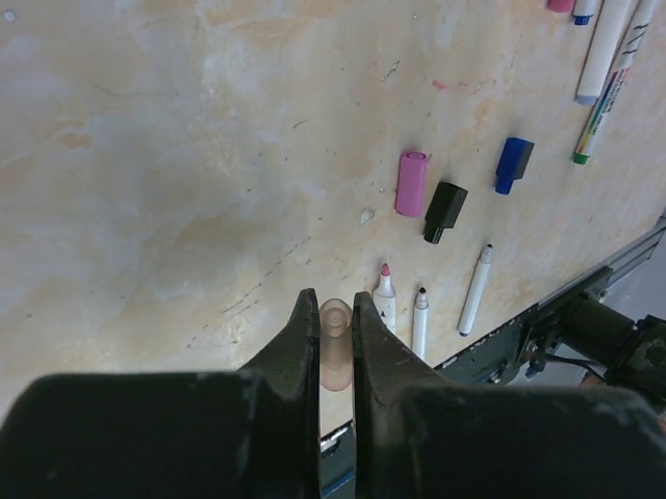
Could you figure out which of the blue cap at pixel (512, 165) and the pink cap at pixel (410, 194) is farther away?
Options: the pink cap | the blue cap
the blue cap

the blue cap at pixel (512, 165), width
Report lengths in inches.
0.6 inches.

Kindly provide the distance between the pink cap at pixel (410, 194) and the blue cap at pixel (512, 165).
Options: 6.0 inches | 1.8 inches | 3.3 inches
3.3 inches

Hey, how wide's the pink cap at pixel (410, 194), in inches?
0.5 inches.

How long is the blue cap at pixel (512, 165) in actual size?
Options: 0.8 inches | 1.3 inches
1.3 inches

